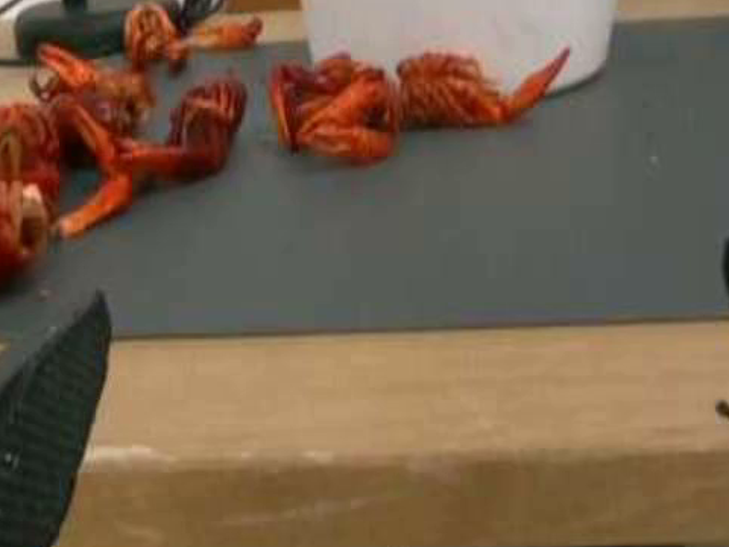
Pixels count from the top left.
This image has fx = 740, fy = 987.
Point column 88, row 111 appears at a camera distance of 14 inches.
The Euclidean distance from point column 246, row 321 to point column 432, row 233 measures 3 inches.
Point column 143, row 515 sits 7 inches from the camera.
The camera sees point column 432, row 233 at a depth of 11 inches.
